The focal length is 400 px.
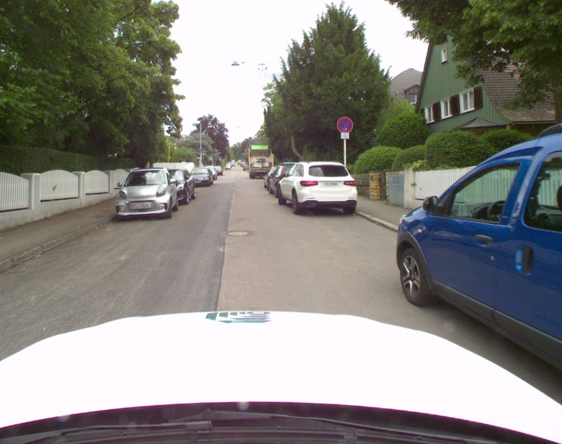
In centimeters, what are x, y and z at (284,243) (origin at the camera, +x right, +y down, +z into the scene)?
(1, 38, 785)

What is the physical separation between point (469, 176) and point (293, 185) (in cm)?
889

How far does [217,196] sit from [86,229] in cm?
978

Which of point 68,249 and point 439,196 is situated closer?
point 439,196

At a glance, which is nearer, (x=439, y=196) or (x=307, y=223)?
(x=439, y=196)

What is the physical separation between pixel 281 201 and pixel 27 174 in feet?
28.2

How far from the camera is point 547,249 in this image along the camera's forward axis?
2.72m

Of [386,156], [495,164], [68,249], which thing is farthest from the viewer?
[386,156]

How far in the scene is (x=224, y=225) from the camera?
994 cm

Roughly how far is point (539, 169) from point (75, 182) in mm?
14119

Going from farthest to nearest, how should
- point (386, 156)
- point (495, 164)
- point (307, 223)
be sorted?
point (386, 156) → point (307, 223) → point (495, 164)

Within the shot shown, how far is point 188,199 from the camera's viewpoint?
16022 mm

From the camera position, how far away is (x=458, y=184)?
3955 millimetres

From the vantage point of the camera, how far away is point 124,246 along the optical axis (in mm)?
7611

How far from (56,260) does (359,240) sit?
574 cm

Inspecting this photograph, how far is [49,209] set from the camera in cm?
1148

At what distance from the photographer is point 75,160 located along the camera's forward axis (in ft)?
46.2

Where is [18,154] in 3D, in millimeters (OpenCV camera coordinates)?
(-7415, -1819, 10180)

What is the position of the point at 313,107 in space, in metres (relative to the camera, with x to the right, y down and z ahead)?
(2.01, -7.29, 25.19)

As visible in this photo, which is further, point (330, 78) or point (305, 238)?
point (330, 78)

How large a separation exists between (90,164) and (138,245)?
10.1m

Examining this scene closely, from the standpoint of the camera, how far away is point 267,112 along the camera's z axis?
141ft

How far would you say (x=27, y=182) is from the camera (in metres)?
10.3
